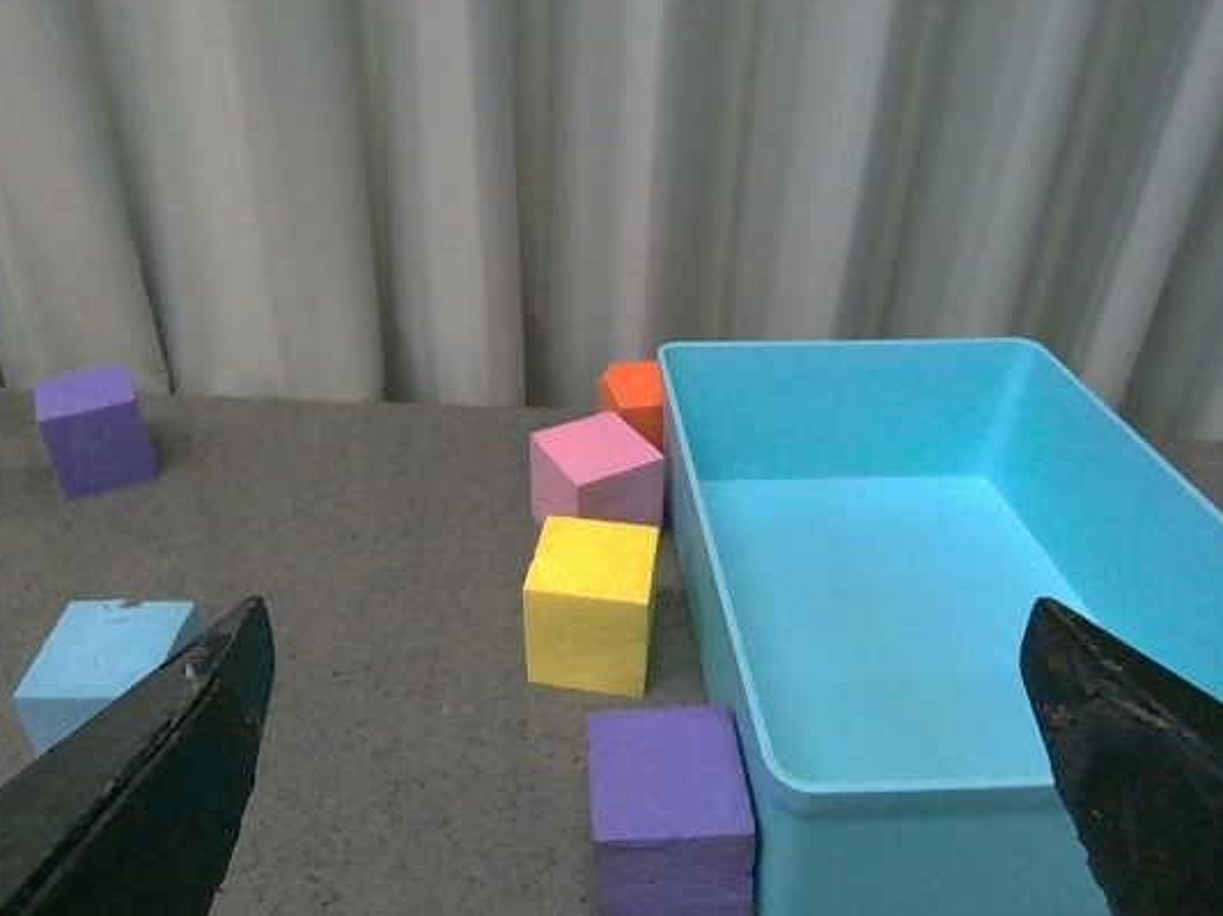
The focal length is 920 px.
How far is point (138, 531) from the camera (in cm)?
57.4
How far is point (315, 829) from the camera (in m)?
0.391
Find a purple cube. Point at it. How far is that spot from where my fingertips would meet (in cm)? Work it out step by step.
Where the fingertips would meet: at (626, 622), depth ≈ 10.0 cm
Purple cube: at (668, 783), depth ≈ 34.1 cm
Forward = object depth − fingertip depth = 34.1 − 10.0 = 24.1 cm
Right of the fingertips ≈ 3.5 cm
Down from the fingertips ≈ 11.5 cm
Distance = √(forward² + right² + down²) = √(24.1² + 3.5² + 11.5²) = 26.9 cm
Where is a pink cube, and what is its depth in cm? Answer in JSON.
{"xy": [595, 469], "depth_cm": 51.5}
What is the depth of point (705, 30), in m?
0.604
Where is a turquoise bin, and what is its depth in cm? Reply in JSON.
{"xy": [882, 499], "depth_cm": 59.5}
